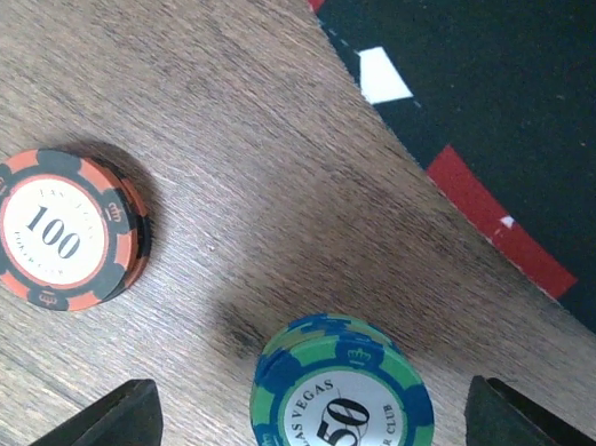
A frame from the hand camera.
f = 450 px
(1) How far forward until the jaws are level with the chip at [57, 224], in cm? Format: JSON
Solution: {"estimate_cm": 2.5}
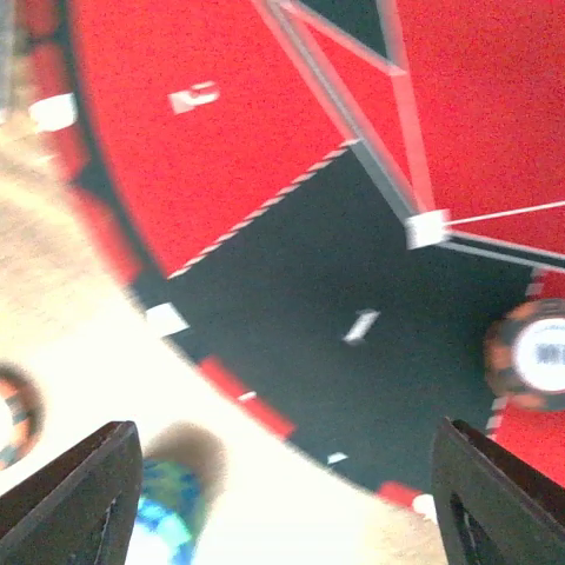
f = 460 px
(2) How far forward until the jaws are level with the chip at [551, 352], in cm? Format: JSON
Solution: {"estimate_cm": 6.5}
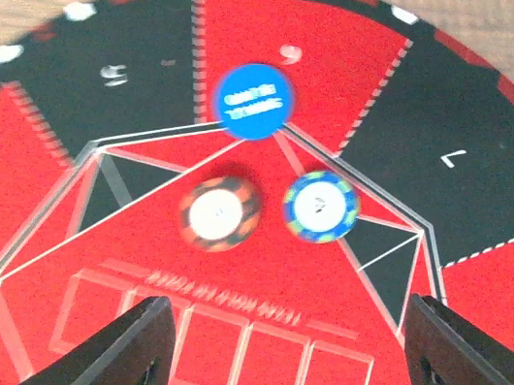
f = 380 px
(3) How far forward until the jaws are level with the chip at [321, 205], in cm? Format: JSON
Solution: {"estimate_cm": 12.2}
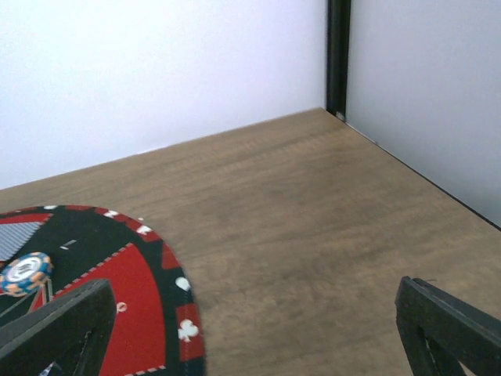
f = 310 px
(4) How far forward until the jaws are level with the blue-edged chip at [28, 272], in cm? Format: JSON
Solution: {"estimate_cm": 13.7}
